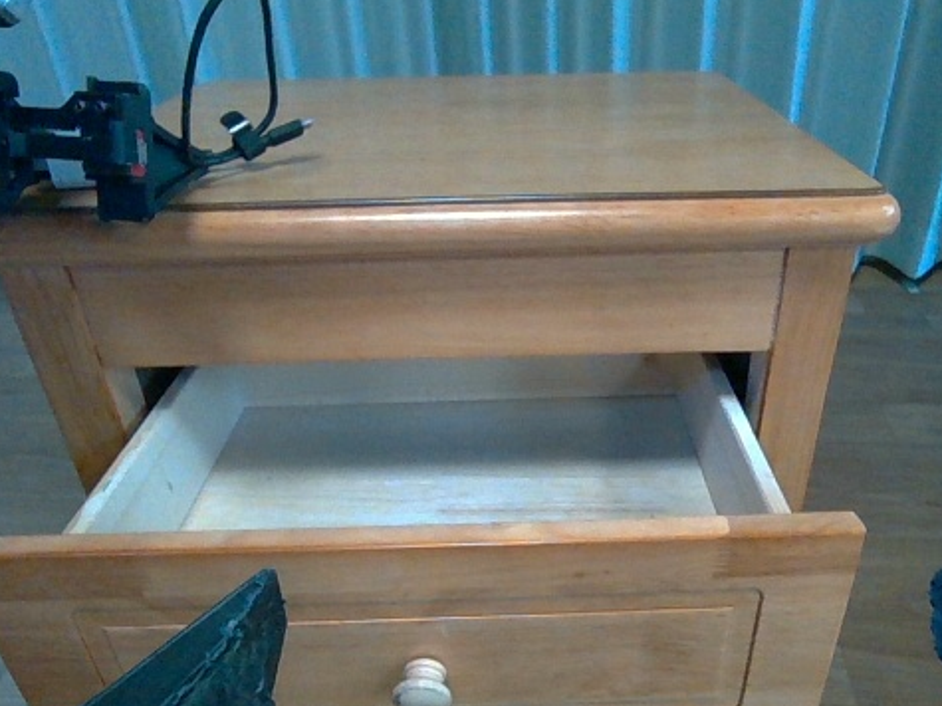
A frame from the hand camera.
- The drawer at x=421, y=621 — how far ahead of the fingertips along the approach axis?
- 17 cm
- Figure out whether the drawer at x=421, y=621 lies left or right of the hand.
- Left
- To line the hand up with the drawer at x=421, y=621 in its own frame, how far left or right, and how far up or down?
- Left: 5 cm, down: 17 cm
